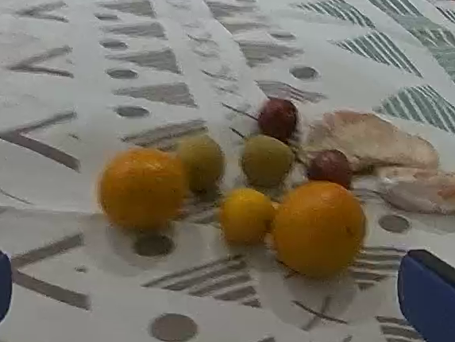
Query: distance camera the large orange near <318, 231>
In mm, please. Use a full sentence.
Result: Looking through the camera, the large orange near <318, 231> is about 238 millimeters away.
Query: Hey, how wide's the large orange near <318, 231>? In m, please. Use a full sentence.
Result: The large orange near <318, 231> is roughly 0.039 meters across.
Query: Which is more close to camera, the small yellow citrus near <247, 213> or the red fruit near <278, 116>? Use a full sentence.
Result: The small yellow citrus near <247, 213> and the red fruit near <278, 116> differ in depth, and the closer of them is the small yellow citrus.
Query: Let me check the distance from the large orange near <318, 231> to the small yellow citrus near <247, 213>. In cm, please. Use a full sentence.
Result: The large orange near <318, 231> and the small yellow citrus near <247, 213> sit about 3.4 centimeters from each other.
